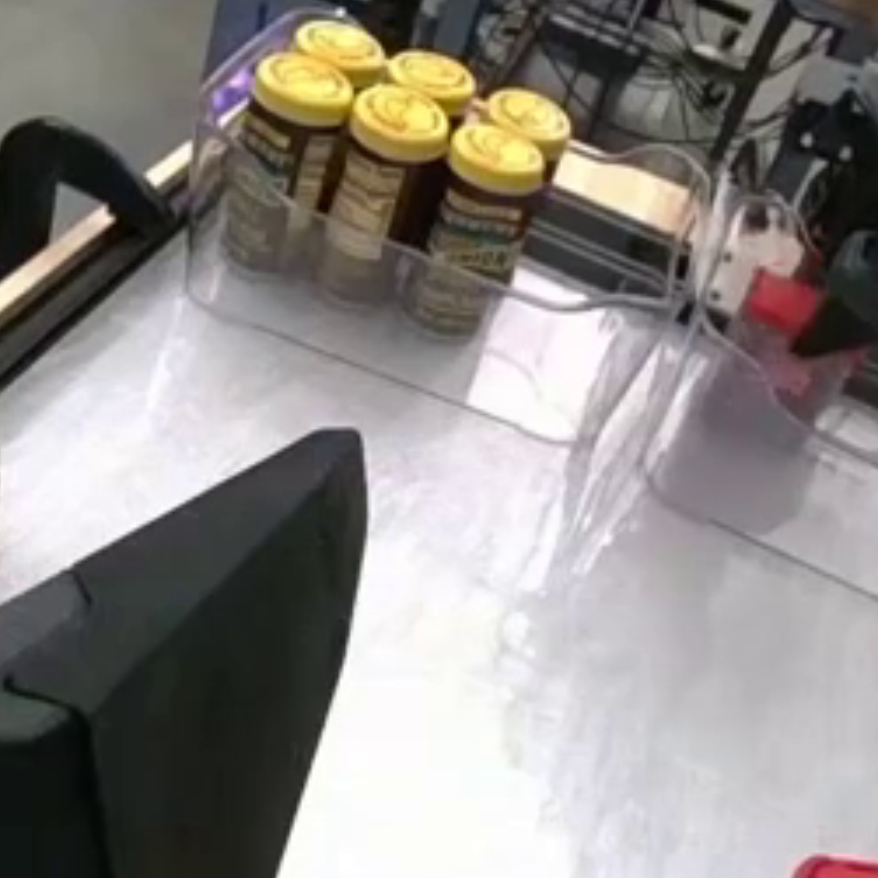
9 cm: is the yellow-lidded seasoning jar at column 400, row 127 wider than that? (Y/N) N
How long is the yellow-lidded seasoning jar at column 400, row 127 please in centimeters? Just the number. 11.3
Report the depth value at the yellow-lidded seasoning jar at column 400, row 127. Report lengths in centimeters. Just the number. 55.9
